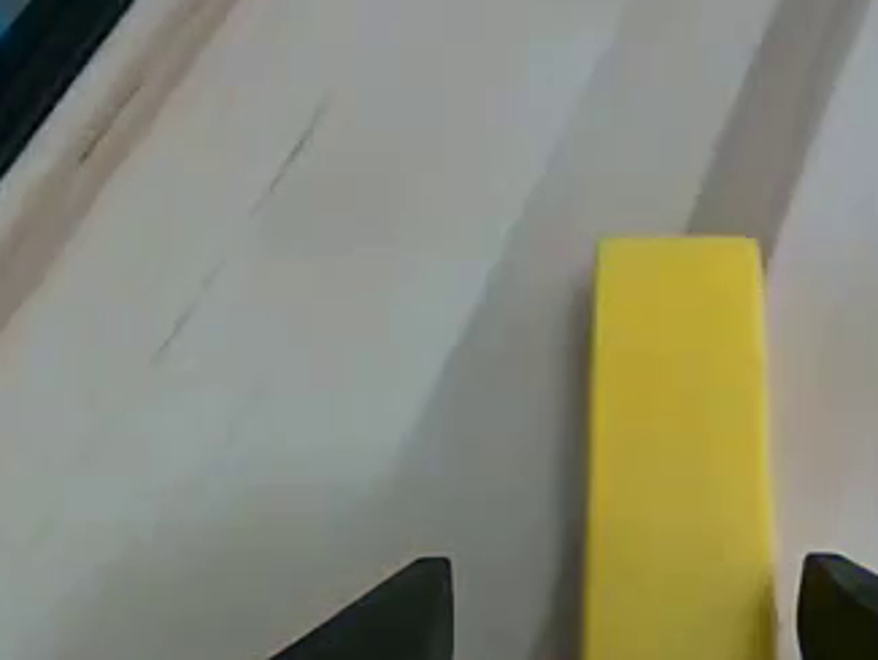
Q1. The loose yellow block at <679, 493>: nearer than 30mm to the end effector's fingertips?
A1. yep

